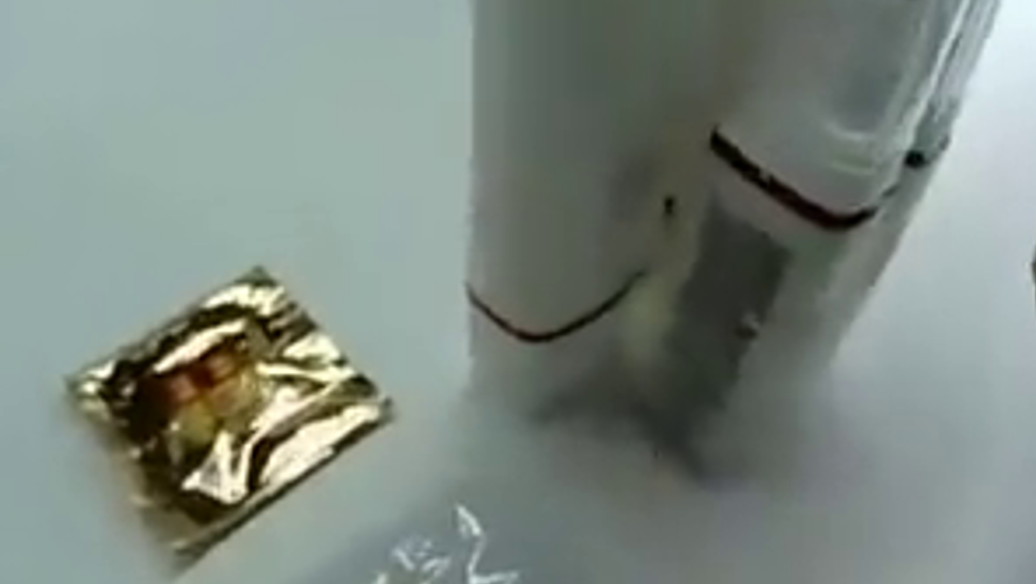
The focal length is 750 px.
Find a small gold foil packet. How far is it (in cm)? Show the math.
Position in the image: (236, 400)
Opposite edges: (129, 471), (330, 337)
Apparent size = √((330 − 129)² + (471 − 337)²) = 242 px
True size ≈ 6.0 cm
Distance from the camera = focal length × true size ÷ apparent size = 750 × 6.0 ÷ 242 = 18.6 cm
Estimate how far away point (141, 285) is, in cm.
20.0
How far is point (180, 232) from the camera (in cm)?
21.3
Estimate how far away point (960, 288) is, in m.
0.206
